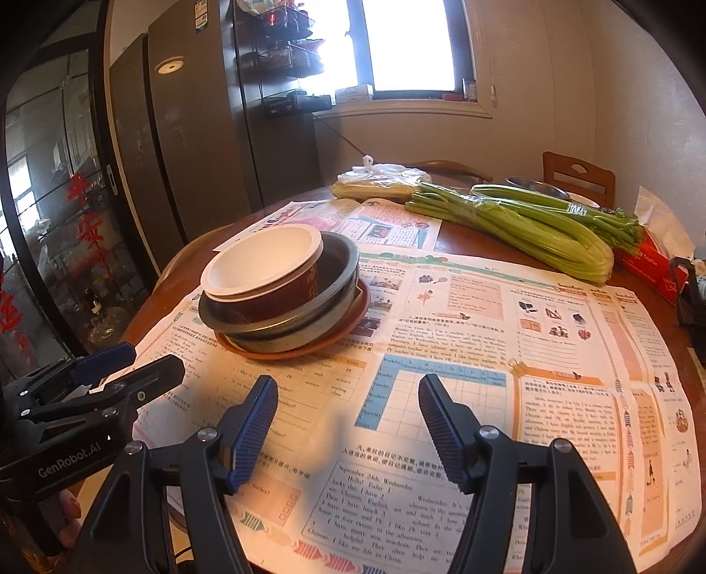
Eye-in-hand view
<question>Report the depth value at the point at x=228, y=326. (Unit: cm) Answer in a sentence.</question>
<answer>Relative to the camera, the point at x=228, y=326 sits at a depth of 18.0 cm.</answer>
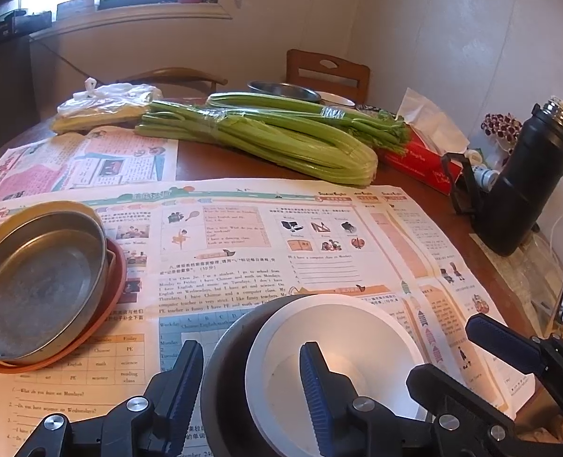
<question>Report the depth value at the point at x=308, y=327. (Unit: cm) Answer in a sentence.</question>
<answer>Relative to the camera, the point at x=308, y=327 sits at a depth of 17.1 cm.</answer>
